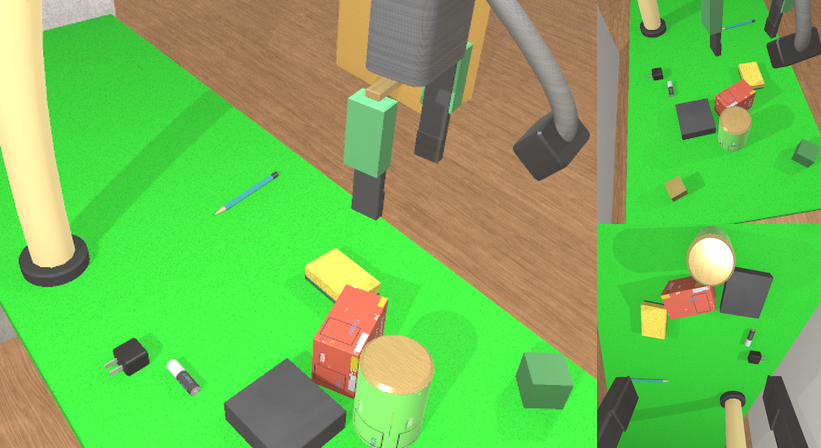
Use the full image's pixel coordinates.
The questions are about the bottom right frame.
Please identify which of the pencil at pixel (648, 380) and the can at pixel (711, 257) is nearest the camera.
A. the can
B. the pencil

A

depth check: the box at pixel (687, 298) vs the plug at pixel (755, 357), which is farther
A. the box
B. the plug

B

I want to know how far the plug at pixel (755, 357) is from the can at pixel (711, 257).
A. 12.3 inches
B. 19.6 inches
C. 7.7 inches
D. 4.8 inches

A

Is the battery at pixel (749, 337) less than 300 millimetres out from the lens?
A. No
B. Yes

A

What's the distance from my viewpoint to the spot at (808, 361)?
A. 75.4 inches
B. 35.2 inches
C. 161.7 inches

B

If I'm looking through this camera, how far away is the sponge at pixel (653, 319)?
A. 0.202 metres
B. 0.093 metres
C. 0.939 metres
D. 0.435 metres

D

